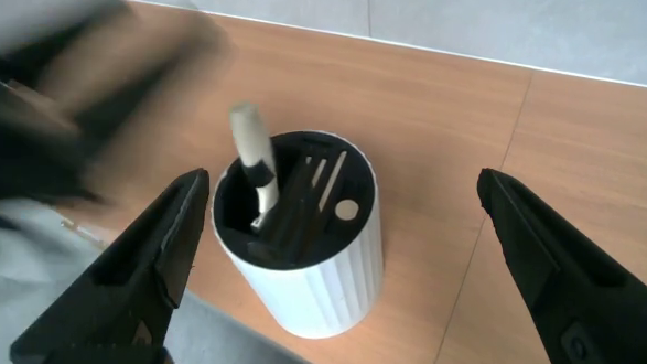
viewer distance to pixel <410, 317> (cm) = 41.7
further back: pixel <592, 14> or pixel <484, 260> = pixel <592, 14>
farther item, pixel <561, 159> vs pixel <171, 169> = pixel <171, 169>
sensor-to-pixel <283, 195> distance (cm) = 31.2
